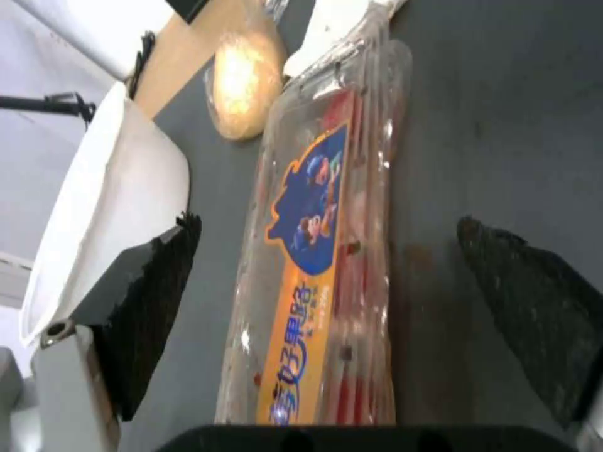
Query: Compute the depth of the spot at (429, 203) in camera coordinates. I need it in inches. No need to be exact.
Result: about 6 inches
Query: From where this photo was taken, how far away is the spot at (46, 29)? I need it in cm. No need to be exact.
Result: about 79 centimetres
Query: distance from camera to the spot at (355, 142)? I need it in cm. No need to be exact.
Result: about 15 centimetres
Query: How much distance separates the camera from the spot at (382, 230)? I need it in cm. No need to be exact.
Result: about 14 centimetres
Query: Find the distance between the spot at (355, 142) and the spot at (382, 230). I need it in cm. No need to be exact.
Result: about 4 centimetres
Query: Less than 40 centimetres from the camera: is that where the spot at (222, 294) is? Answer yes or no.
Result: yes
